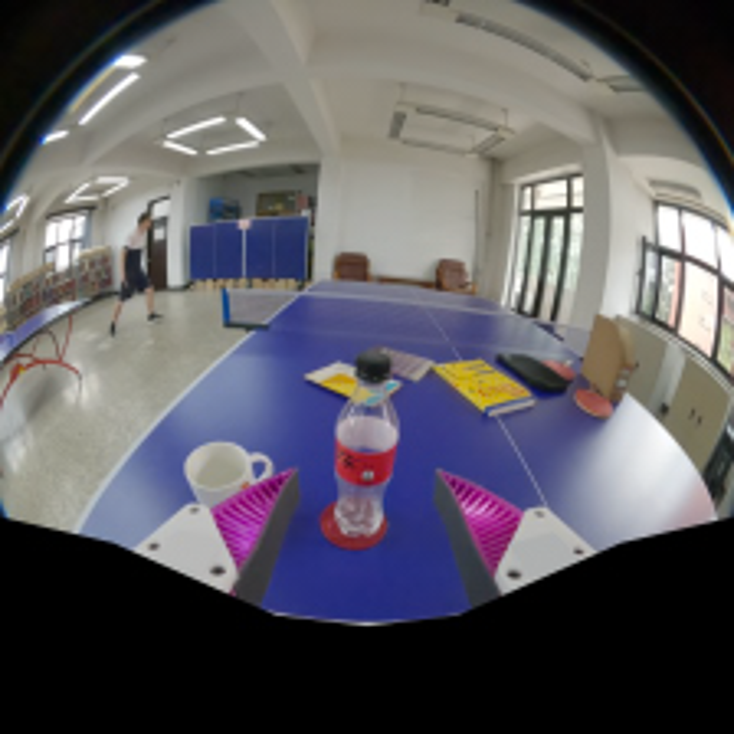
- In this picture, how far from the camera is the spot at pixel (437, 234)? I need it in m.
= 5.77
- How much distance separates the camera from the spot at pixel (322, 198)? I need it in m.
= 5.17
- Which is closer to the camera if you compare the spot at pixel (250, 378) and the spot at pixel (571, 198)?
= spot at pixel (250, 378)
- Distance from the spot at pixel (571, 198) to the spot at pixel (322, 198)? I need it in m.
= 4.78
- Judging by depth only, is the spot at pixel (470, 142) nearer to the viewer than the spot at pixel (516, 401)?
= Nope
